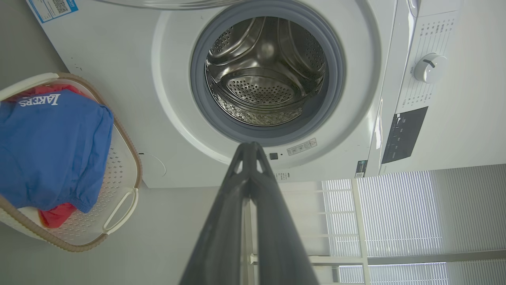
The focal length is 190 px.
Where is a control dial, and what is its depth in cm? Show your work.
Location: (431, 66)
Endpoints: (425, 82), (435, 53)
Apparent span = sqrt((435 - 425)^2 + (82 - 53)^2) = 31 px
True span: about 5.9 cm
Distance = focal length * true span / apparent span = 190 * 5.9 / 31 = 36.2 cm
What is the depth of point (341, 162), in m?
0.539
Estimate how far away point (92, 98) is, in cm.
39.6
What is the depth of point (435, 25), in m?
0.350
